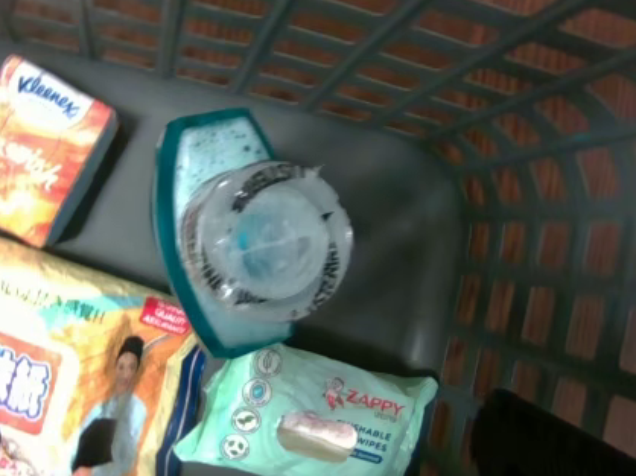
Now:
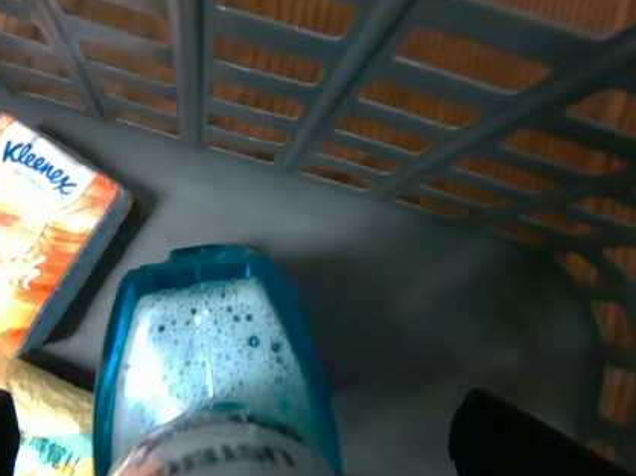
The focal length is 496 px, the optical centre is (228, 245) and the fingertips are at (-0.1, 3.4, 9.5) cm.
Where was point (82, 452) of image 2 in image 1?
[106, 307]
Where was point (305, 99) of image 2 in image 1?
[253, 28]
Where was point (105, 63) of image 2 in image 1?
[107, 8]
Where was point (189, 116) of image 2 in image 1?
[166, 49]
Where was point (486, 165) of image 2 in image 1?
[375, 70]
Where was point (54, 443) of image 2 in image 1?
[83, 303]
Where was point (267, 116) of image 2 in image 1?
[225, 44]
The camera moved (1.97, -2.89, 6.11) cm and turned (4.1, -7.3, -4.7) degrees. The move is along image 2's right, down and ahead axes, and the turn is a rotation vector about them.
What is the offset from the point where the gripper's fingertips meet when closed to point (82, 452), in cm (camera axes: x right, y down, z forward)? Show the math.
Same point in image 1: (106, 307)
Lens distortion: small
Without the rotation = (106, 307) rotated by (-4.1, 7.3, 4.7) degrees = (164, 334)
Parallax in y = 334 − 452 = -118 px
Pixels from centre = 334 − 245 = 89 px
Depth = (focal length × move down − pixels from centre × move ahead) / parallax = (496 × (-2.89) − 89 × 6.11) / (-118) = (-1433.44 − 543.79) / (-118) = -1977.23 / (-118) = 16.8 cm
Right of the camera = (x − centre x) × depth / focal length = (82 − 228) × 16.8 / 496 = -4.9 cm
Down from the camera = (y − centre y) × depth / focal length = (452 − 245) × 16.8 / 496 = 7.0 cm
Offset = (right, down, depth) − fingertips = (-4.9, 7.0, 16.8) − (-0.1, 3.4, 9.5) = (-4.8, 3.6, 7.3) cm
Between the fingers? no
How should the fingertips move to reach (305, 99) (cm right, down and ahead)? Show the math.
Same point in image 1: (253, 28)
Lens distortion: small
Without the rotation = (253, 28) rotated by (-4.1, 7.3, 4.7) degrees = (332, 71)
Parallax in y = 71 − 99 = -28 px
Pixels from centre = 71 − 245 = -174 px
Depth = (focal length × move down − pixels from centre × move ahead) / parallax = (496 × (-2.89) − (-174) × 6.11) / (-28) = (-1433.44 − (-1063.14)) / (-28) = -370.3 / (-28) = 13.2 cm
Right of the camera = (x − centre x) × depth / focal length = (305 − 228) × 13.2 / 496 = 2.0 cm
Down from the camera = (y − centre y) × depth / focal length = (99 − 245) × 13.2 / 496 = -3.9 cm
Offset = (right, down, depth) − fingertips = (2.0, -3.9, 13.2) − (-0.1, 3.4, 9.5) = (2.1, -7.3, 3.7) cm
Between the fingers? no
